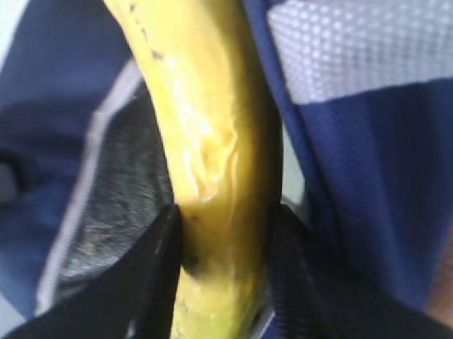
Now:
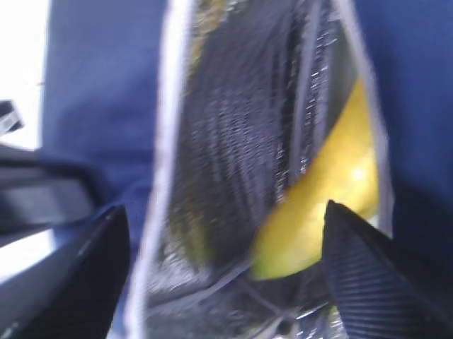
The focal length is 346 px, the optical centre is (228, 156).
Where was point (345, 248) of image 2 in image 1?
on the gripper
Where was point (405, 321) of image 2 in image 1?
on the gripper
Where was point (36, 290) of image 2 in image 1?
on the gripper
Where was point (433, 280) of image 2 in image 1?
on the gripper
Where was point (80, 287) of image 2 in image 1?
on the gripper
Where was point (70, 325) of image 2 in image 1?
on the gripper
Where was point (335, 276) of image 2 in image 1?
on the gripper
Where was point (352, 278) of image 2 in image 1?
on the gripper
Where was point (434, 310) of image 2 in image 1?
on the gripper
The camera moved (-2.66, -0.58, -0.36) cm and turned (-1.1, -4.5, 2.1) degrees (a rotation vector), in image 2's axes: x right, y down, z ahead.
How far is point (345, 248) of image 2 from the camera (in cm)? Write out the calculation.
Same point in image 1: it moves with the camera, so can't triangulate
Estimated depth: about 10.0 cm
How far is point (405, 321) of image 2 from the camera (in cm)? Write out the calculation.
Same point in image 1: it moves with the camera, so can't triangulate
Estimated depth: about 7.0 cm
